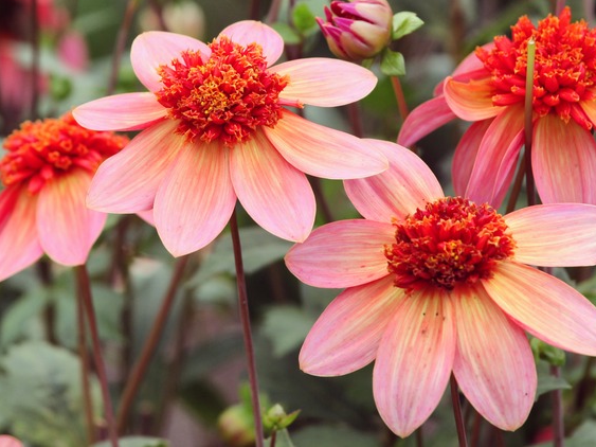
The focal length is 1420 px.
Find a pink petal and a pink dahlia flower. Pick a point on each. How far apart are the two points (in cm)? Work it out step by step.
Pink petal: pixel (414, 361), depth ≈ 35.3 cm
Pink dahlia flower: pixel (448, 294), depth ≈ 36.5 cm
Offset in the image plane ≈ 1.9 cm
Depth offset = 36.5 - 35.3 = 1.2 cm
Distance = √(offset in the image plane² + depth offset²) = √(1.9² + 1.2²) = 2.2 cm
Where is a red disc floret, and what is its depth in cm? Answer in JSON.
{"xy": [552, 65], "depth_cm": 39.1}
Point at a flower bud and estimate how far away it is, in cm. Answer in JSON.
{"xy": [358, 27], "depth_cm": 39.3}
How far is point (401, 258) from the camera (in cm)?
36.4
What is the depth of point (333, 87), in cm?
38.9
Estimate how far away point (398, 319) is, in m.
0.361
